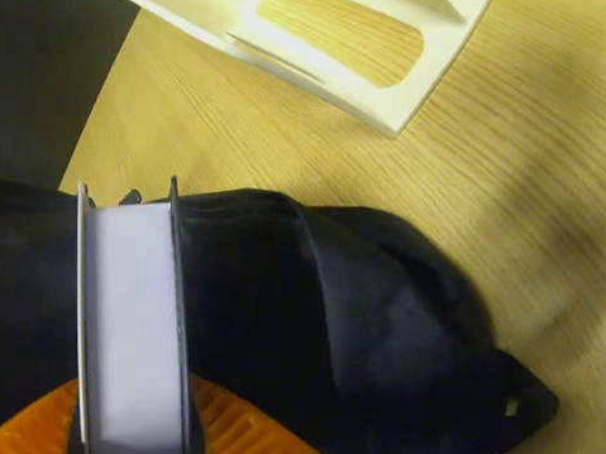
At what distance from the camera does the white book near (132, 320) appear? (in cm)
~11.5 centimetres.
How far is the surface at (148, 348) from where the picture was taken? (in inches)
~4.4 inches.
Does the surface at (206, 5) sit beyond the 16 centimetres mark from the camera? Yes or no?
Yes.
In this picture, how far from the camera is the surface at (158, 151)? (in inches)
~16.5 inches.
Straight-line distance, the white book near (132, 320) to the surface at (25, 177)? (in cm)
~67.4 centimetres.
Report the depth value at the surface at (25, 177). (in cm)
~60.6 centimetres.
